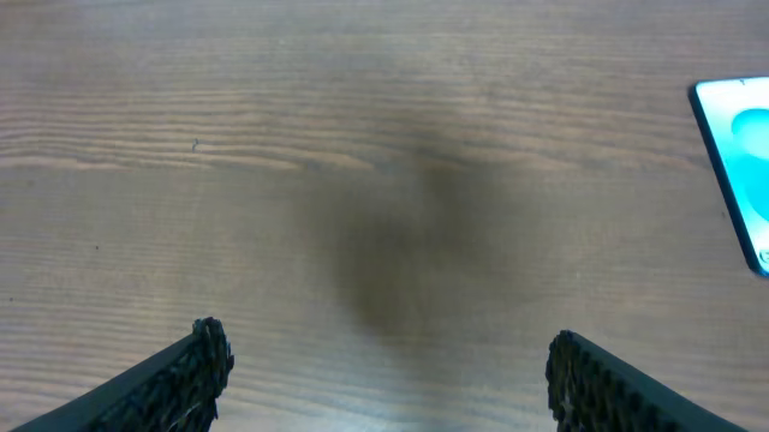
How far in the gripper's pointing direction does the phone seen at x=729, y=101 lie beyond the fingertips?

239 millimeters

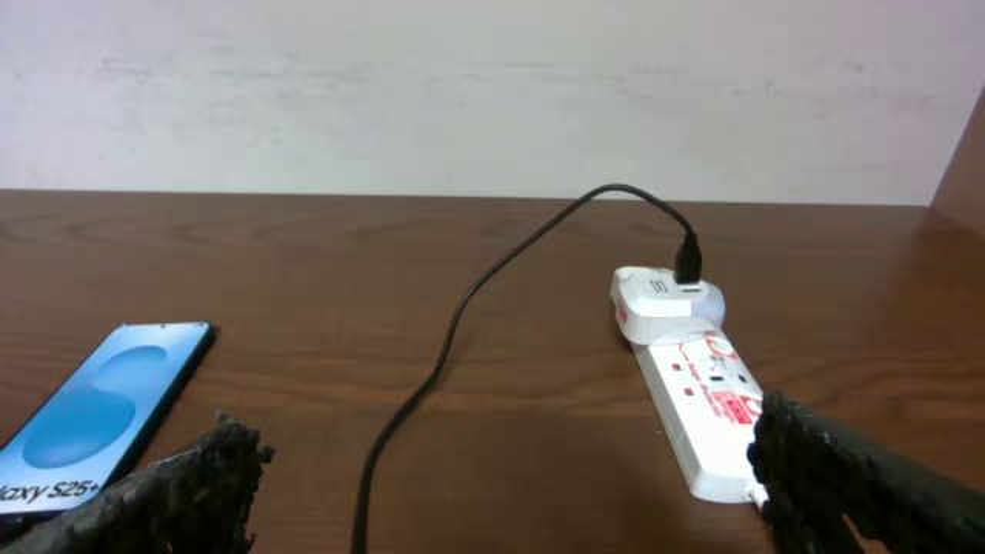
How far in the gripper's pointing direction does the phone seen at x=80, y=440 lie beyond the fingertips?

145 millimeters

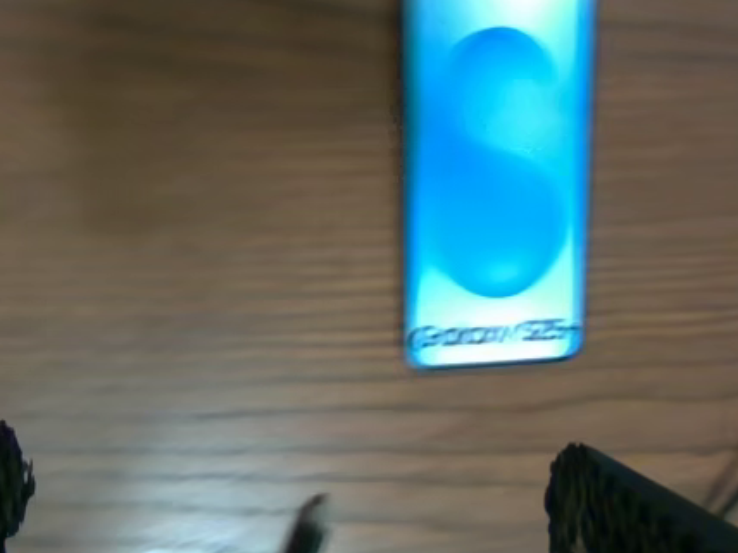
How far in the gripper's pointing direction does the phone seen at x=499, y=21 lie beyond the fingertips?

155 millimeters

